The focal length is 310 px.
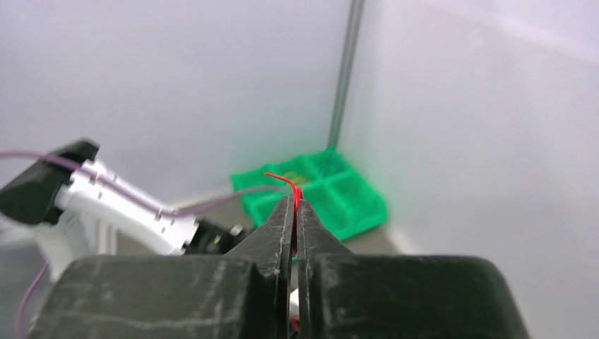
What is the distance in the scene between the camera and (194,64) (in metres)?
0.751

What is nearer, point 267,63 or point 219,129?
point 267,63

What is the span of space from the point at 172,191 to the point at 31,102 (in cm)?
41.6

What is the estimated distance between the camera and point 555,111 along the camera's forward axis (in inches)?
18.37

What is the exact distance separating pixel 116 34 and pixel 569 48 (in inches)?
32.10

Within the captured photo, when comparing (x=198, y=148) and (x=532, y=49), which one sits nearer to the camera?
(x=532, y=49)

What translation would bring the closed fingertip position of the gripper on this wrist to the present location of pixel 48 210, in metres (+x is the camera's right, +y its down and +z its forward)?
(-0.326, 0.035, 0.243)

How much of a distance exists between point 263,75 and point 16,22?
0.511m

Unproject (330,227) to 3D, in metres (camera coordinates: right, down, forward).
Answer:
(0.087, 0.168, 0.897)

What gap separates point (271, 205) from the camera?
0.877 m

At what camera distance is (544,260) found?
53.2cm

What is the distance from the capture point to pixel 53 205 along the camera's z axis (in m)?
0.395

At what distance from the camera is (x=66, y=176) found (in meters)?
0.387

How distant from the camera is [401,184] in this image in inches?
33.20

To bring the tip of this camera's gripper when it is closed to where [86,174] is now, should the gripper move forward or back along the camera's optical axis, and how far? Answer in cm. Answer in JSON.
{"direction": "forward", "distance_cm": 25.0}

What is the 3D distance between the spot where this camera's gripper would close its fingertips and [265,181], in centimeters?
87.0

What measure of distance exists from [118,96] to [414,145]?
0.731m

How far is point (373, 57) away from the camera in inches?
32.85

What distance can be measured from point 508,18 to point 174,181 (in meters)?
0.905

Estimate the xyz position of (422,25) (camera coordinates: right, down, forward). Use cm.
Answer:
(26.3, -31.7, 66.1)

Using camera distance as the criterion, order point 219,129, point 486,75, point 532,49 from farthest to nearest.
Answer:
point 219,129, point 486,75, point 532,49

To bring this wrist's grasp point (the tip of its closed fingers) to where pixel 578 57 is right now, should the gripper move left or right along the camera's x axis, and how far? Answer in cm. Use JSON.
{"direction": "right", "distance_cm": 39.5}

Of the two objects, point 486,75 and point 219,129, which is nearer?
point 486,75

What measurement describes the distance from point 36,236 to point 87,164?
16.1cm

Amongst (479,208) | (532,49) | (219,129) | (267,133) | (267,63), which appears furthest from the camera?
(267,133)

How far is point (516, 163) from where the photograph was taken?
0.542 metres

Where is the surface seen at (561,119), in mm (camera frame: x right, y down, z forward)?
(398, -79, 461)
